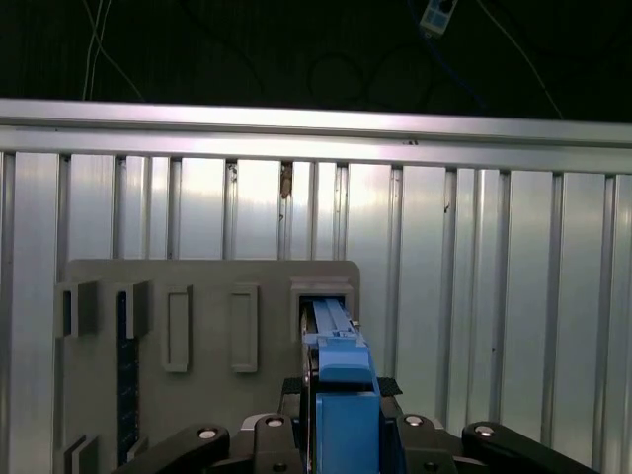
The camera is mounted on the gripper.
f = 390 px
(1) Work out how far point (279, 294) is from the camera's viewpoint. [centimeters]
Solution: Around 27.3 centimeters.
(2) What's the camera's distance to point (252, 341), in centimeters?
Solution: Around 26.5 centimeters.
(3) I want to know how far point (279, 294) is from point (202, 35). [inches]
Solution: Around 42.9 inches.
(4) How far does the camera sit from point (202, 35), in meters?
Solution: Around 1.114 meters.
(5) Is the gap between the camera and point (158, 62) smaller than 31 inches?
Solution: Nope.
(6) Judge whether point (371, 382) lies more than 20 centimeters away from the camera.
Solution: Nope.
